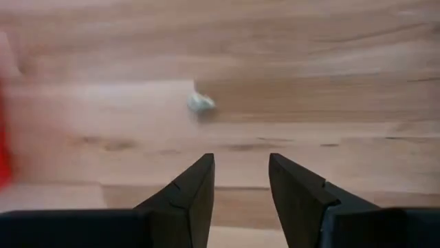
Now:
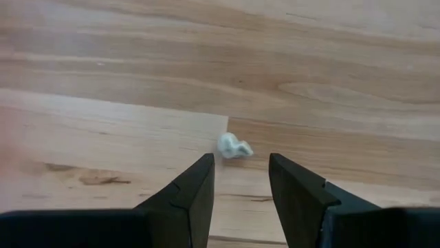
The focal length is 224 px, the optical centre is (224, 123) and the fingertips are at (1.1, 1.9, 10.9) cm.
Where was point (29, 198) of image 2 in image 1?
[76, 164]
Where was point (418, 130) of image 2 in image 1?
[356, 65]
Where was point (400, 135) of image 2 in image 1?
[341, 72]
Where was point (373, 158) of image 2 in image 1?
[324, 97]
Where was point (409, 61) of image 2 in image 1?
[322, 7]
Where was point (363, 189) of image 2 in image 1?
[324, 129]
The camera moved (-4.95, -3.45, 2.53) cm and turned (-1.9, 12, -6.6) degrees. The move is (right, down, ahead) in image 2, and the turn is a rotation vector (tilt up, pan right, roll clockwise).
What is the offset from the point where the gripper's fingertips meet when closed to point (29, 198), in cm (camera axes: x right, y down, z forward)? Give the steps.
Same point in image 1: (76, 164)
Lens distortion: small
Without the rotation = (76, 164) rotated by (1.9, -12, 6.6) degrees = (-7, 140)
Shift in y = 140 - 198 = -58 px
Pixels from centre = 140 - 123 = 17 px
Depth = (focal length × move down - pixels from centre × move ahead) / shift = (224 × (-3.45) - 17 × 2.53) / (-58) = (-772.8 - 43.01) / (-58) = -815.81 / (-58) = 14.1 cm
Right of the camera ≈ -12.5 cm
Down from the camera ≈ 4.8 cm
From the fingertips = (right, down, depth) - fingertips = (-12.5, 4.8, 14.1) - (1.1, 1.9, 10.9) = (-13.6, 2.9, 3.2) cm
Between the fingers? no
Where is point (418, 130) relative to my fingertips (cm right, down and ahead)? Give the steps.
Same point in image 1: (356, 65)
Lens distortion: small
Without the rotation = (356, 65) rotated by (1.9, -12, 6.6) degrees = (305, 75)
Shift in x = 305 - 418 = -113 px
Pixels from centre = 305 - 224 = 81 px
Depth = (focal length × move right - pixels from centre × move ahead) / shift = (224 × (-4.95) - 81 × 2.53) / (-113) = (-1108.8 - 204.93) / (-113) = -1313.73 / (-113) = 11.6 cm
Right of the camera ≈ 10.2 cm
Down from the camera ≈ 0.4 cm
From the fingertips = (right, down, depth) - fingertips = (10.2, 0.4, 11.6) - (1.1, 1.9, 10.9) = (9.1, -1.5, 0.7) cm
Between the fingers? no
